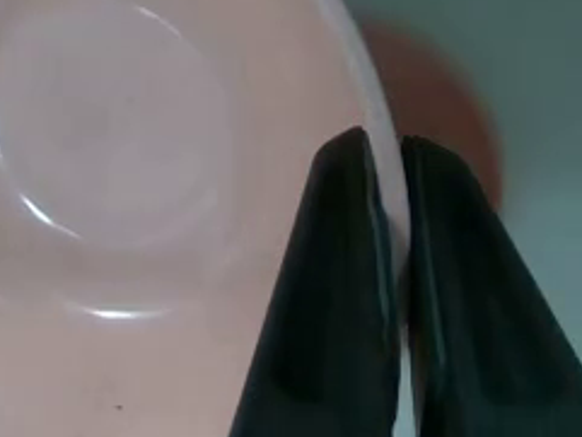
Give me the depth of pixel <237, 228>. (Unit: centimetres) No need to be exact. Around 16 centimetres
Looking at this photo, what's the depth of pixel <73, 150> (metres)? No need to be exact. Around 0.17 metres
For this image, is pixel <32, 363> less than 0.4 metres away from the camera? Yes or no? Yes
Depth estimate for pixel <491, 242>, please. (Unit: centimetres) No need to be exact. Around 9 centimetres
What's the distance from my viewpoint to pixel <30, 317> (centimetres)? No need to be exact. Around 18 centimetres
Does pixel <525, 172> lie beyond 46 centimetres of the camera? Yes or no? No
